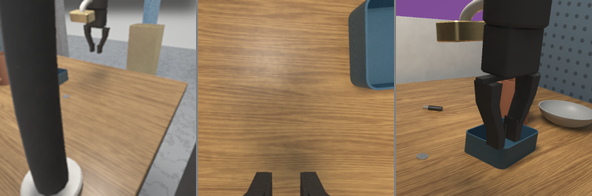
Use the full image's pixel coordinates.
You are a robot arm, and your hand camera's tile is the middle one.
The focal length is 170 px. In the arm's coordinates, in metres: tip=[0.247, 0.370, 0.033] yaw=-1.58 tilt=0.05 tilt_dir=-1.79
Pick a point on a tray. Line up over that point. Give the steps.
Tray: at (383, 44)
Spot straight below the gripper: (282, 133)
Offset right in the picture ≈ 0.117 m
Offset up in the picture ≈ 0.106 m
Picture right, in the arm's axes = (cos(yaw), sin(yaw)) = (cos(-1.58), sin(-1.58)) = (-0.009, -1.000)
Picture up, in the arm's axes = (-sin(yaw), cos(yaw)) = (1.000, -0.009)
Move = offset right · picture right + offset up · picture up = 0.117 · (-0.009, -1.000) + 0.106 · (1.000, -0.009) = (0.105, -0.118) m
Target = tip + move = (0.247, 0.370) + (0.105, -0.118) = (0.352, 0.252) m
Distance to move = √(0.105² + (-0.118)²) = 0.158 m
Lined up before the move (within 0.02 m)? 0.158 ≥ 0.02, so no
